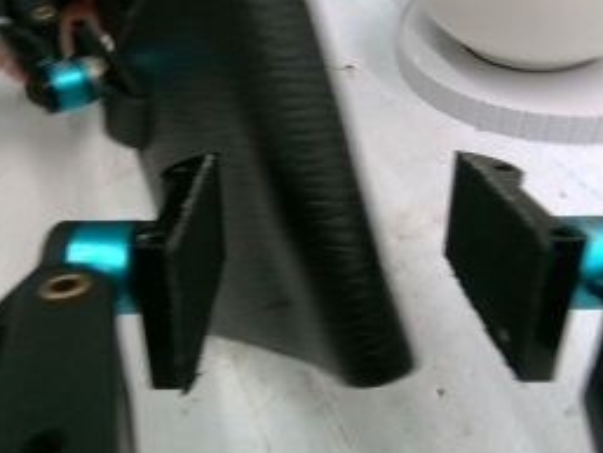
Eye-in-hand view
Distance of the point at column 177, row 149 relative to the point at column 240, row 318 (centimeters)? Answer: 5.7 centimeters
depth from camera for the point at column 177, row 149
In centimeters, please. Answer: 15.6 centimeters
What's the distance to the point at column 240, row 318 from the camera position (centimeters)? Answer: 16.5 centimeters
